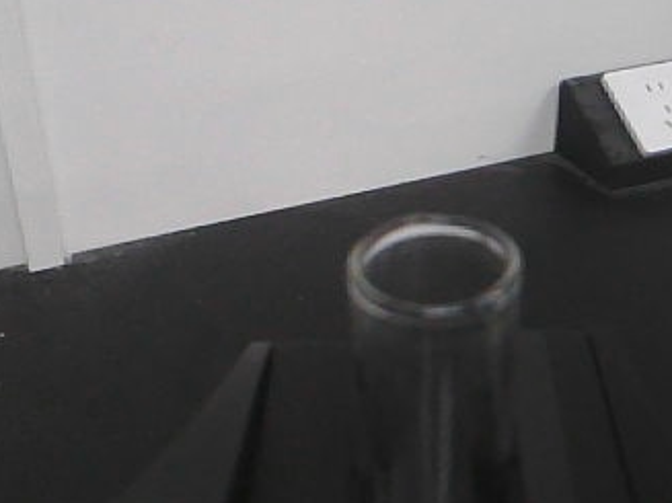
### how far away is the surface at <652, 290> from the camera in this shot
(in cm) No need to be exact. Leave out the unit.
69

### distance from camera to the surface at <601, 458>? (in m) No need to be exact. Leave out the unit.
0.09

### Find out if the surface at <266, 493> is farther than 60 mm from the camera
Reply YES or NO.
YES

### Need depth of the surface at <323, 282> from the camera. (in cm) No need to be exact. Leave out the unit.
73

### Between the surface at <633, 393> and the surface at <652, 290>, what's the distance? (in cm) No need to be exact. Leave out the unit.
62

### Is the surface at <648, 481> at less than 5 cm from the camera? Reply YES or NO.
NO

